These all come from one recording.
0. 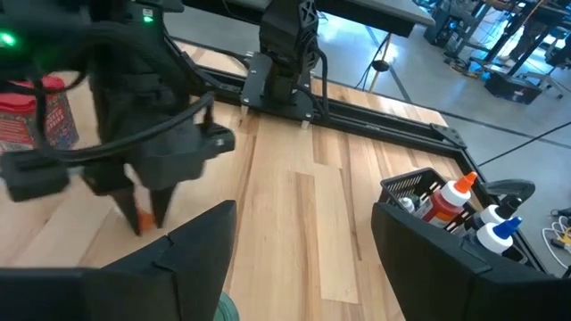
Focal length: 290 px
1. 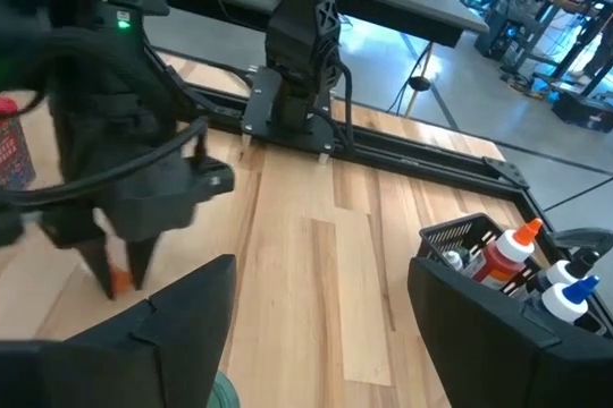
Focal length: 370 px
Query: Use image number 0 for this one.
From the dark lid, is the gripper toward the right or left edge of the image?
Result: left
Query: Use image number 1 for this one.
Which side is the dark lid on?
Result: right
